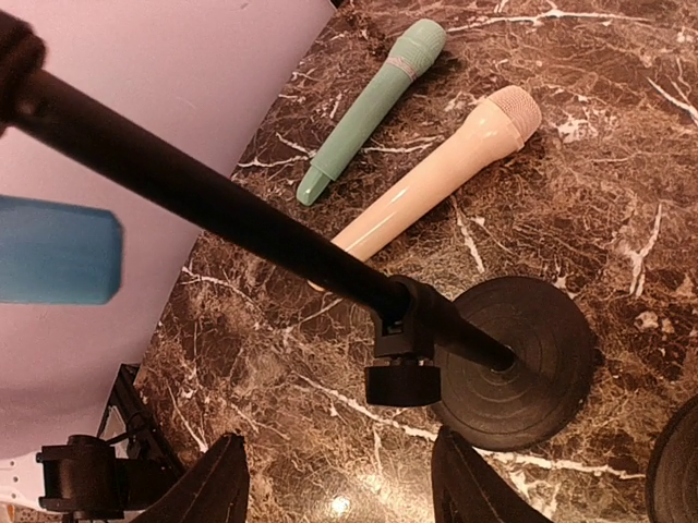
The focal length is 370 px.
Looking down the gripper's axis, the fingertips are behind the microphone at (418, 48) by 32.1 cm.
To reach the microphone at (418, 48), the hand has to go right.
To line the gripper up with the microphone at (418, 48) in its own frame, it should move 7.7 cm to the right and 13.9 cm up.
